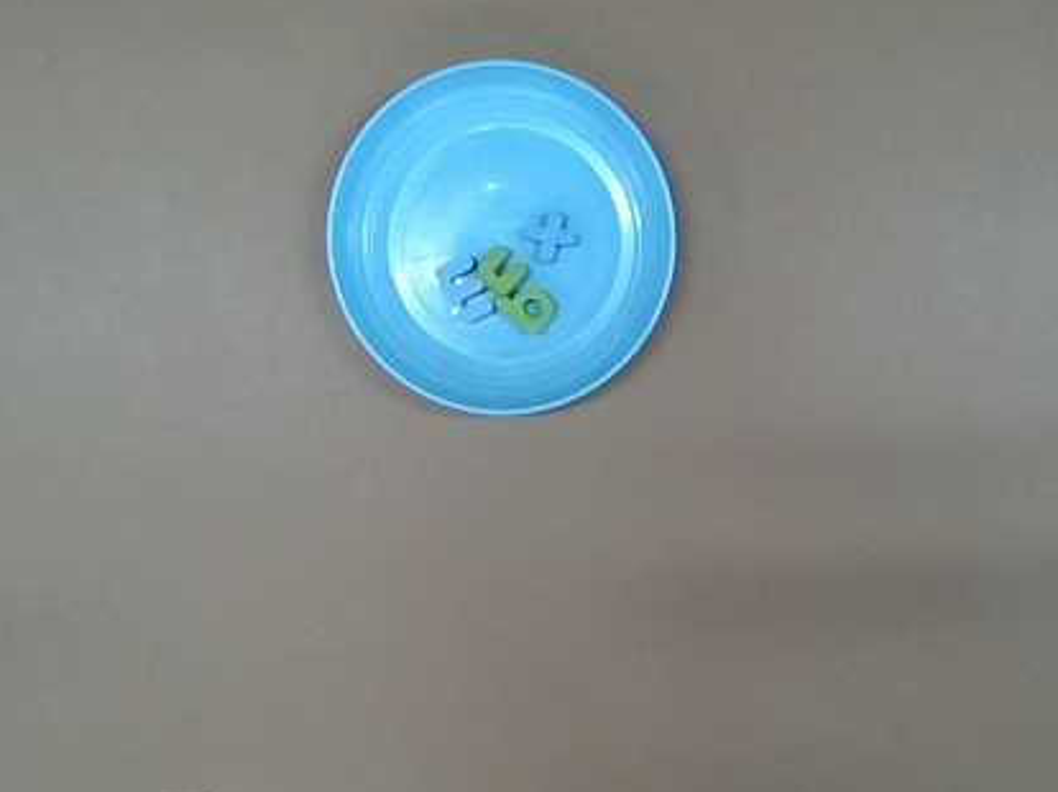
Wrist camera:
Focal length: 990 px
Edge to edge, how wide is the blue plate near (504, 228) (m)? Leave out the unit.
0.198

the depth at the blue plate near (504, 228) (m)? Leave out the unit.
0.584

